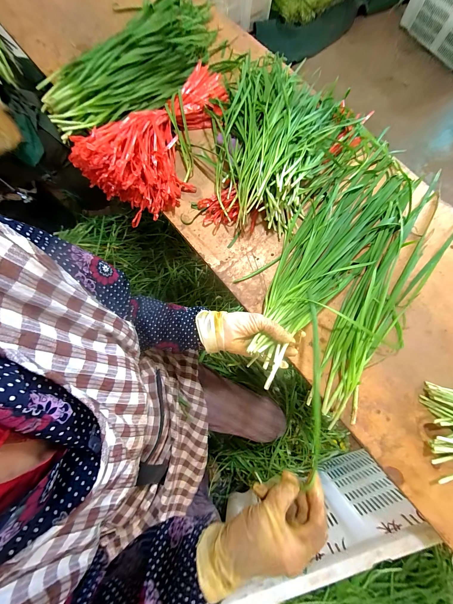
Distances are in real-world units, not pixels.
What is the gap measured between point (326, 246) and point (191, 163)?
1.076 feet

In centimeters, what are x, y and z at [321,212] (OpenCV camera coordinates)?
(18.6, -17.7, 42.6)

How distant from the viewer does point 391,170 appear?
46.3 cm

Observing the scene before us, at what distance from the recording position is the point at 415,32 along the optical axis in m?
1.38

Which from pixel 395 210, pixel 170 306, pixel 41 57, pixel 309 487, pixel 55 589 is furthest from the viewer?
pixel 41 57

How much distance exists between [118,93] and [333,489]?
110.1 centimetres

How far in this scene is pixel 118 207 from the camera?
107.3 cm

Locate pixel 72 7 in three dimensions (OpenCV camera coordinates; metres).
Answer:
(-0.401, -0.767, 0.565)

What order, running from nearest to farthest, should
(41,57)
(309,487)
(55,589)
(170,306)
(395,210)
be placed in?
(55,589), (309,487), (170,306), (395,210), (41,57)

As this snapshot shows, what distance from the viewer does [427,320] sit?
398mm

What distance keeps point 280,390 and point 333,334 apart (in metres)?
0.25

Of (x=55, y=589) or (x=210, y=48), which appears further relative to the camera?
(x=210, y=48)

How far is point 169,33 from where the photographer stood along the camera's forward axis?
49.1 cm

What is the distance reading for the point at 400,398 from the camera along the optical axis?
1.219 feet

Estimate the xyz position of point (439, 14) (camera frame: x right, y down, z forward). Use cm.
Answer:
(125.1, -168.5, 127.1)

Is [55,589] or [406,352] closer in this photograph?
[55,589]

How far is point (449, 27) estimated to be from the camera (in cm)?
128.8

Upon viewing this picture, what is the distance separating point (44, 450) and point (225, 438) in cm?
64.0

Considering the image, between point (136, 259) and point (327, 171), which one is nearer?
point (327, 171)

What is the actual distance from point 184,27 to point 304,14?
1625mm

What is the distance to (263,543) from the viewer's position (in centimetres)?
22.0

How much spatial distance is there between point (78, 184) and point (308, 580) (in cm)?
125.9

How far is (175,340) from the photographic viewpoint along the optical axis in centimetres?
34.1
